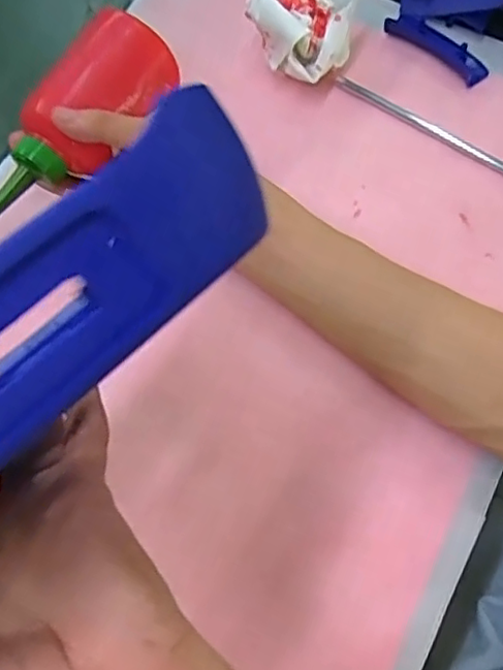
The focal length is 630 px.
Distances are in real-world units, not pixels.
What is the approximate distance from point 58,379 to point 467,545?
0.289 meters

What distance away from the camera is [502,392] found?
330 millimetres

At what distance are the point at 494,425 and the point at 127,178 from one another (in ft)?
0.857

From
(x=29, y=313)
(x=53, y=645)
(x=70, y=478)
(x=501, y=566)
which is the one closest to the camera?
(x=29, y=313)

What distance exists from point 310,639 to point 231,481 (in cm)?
9.8

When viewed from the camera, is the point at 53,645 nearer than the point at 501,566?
Yes

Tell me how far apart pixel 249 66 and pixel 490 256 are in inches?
8.75

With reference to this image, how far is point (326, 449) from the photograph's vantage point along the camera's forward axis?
38.1 centimetres

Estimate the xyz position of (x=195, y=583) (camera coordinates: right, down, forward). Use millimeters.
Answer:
(-31, 143, 372)

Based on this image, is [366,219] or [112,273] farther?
[366,219]

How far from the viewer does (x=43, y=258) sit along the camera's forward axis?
0.144 meters

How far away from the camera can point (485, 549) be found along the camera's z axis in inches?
20.41

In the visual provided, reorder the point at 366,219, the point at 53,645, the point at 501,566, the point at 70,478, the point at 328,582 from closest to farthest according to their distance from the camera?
the point at 53,645, the point at 70,478, the point at 328,582, the point at 366,219, the point at 501,566

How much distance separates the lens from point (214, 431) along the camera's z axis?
15.44 inches

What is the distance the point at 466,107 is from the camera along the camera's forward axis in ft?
1.502

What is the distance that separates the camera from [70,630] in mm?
199

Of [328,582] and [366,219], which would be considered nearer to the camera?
[328,582]

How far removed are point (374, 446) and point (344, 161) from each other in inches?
7.89

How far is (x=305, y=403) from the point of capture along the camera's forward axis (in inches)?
15.17

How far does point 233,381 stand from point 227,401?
0.013 meters

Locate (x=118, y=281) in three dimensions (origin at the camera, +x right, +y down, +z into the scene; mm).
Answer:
(-30, -12, 149)

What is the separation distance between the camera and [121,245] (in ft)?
0.482

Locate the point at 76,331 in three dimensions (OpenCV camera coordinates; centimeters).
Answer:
(-3.9, -0.1, 14.9)
